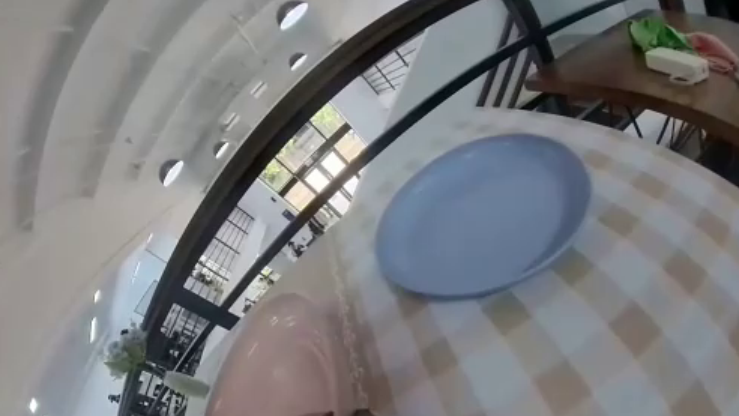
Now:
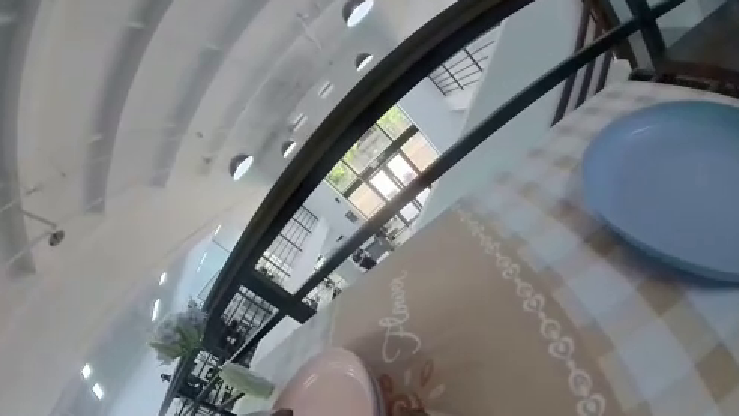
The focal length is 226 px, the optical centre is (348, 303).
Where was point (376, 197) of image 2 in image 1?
[311, 194]
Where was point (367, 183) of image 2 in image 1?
[302, 182]
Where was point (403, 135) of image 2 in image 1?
[337, 133]
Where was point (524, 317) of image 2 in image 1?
[336, 321]
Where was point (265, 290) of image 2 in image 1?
[196, 304]
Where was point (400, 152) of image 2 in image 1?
[334, 150]
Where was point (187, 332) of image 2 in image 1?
[131, 350]
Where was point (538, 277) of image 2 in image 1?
[349, 293]
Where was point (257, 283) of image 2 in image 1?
[187, 300]
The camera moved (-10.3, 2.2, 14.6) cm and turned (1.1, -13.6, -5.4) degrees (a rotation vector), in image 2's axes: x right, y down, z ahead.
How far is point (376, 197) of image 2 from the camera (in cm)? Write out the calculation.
Same point in image 1: (311, 194)
Lens distortion: small
Corrected for the turn = (311, 194) rotated by (-1.1, 13.6, 5.4) degrees = (375, 199)
Disparity in y = 199 - 197 = 2 px, too small to triangulate
Depth by eye ≈ 798.9 cm
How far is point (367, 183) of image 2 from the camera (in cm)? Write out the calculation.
Same point in image 1: (302, 182)
Lens distortion: too large to triangulate
Depth by eye ≈ 765.9 cm
